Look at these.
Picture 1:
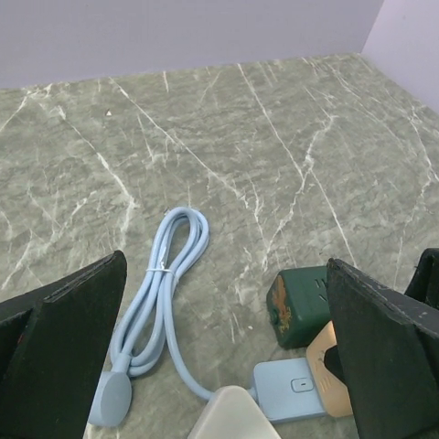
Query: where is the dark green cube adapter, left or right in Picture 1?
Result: right
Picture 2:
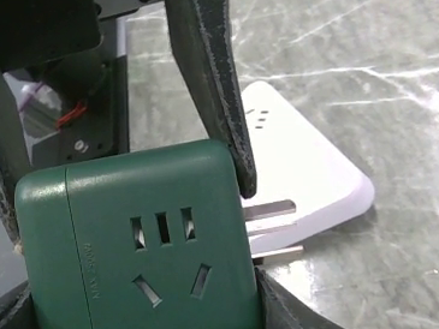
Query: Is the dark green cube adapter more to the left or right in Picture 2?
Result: left
